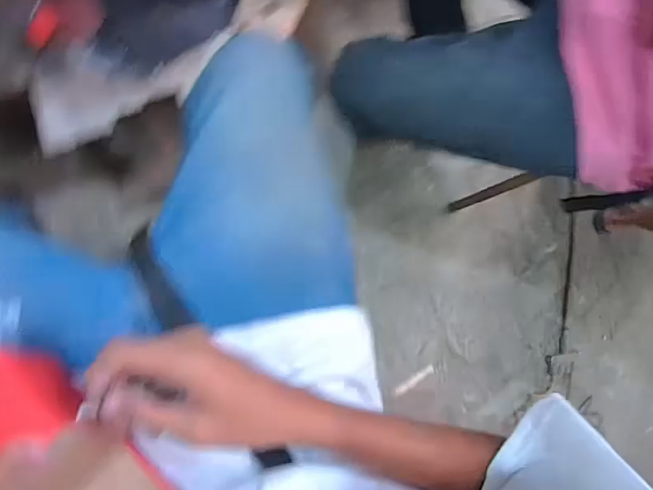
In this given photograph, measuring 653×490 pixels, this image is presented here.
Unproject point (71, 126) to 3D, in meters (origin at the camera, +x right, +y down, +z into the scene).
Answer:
(-0.340, -0.151, 0.596)

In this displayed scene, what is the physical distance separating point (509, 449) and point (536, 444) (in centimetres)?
2.2

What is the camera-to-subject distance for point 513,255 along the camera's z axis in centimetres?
120.1

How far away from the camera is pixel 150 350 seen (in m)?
0.254

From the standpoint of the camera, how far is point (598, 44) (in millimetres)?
500

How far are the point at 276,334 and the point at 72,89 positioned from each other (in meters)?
0.450

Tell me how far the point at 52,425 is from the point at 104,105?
0.491 m

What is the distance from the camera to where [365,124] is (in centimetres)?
59.4

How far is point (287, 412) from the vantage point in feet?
0.944

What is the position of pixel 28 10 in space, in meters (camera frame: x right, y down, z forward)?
(-0.403, -0.308, 0.538)

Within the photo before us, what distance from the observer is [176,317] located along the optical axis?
37.4 centimetres

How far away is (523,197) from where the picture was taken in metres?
1.194

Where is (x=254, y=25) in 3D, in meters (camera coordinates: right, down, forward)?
(-0.106, -0.325, 0.692)

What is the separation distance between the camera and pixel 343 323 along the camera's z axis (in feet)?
1.384

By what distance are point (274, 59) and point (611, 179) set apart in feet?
1.473

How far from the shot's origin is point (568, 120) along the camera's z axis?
1.777 feet
